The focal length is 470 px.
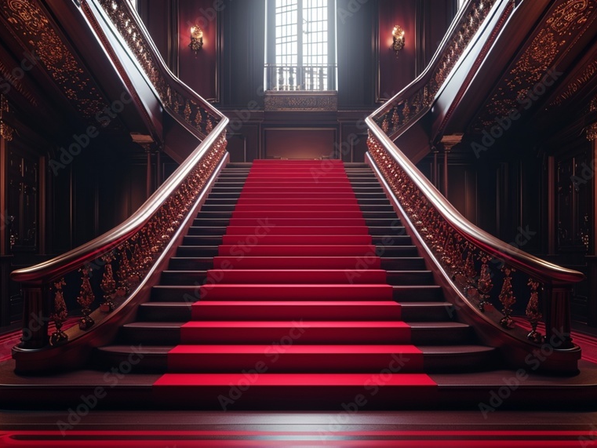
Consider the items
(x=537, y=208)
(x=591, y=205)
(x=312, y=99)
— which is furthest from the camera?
(x=312, y=99)

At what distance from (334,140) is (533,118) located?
4.35 meters

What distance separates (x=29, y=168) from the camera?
637 cm

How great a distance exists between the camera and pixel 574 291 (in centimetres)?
633

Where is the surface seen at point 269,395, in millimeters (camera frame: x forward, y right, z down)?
(2757, -170, 1005)

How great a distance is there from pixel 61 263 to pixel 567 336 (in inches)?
126

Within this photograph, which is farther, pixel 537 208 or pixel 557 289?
pixel 537 208

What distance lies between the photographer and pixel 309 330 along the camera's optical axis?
3.33 m

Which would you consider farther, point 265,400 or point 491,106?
point 491,106

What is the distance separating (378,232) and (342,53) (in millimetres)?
6590

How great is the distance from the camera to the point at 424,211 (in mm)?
4692

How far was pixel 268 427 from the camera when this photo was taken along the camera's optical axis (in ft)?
8.15

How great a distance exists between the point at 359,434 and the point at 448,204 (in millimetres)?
2444

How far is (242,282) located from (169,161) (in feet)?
16.9

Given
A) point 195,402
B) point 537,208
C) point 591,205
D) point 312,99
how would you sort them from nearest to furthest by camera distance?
point 195,402
point 591,205
point 537,208
point 312,99

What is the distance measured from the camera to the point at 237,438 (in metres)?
2.37

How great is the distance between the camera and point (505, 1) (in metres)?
4.98

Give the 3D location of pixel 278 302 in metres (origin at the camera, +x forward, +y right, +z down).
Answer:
(3.75, -0.16, 0.62)

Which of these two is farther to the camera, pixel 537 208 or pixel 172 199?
pixel 537 208

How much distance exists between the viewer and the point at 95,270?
25.6 ft

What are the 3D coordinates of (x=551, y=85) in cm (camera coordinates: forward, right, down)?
(596, 321, -176)

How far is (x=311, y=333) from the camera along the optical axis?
3326 mm

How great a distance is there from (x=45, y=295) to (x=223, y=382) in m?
1.21
